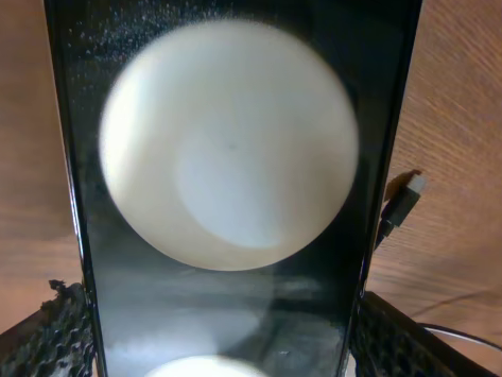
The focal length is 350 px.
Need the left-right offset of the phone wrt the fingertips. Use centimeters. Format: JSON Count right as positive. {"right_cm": 1.0}
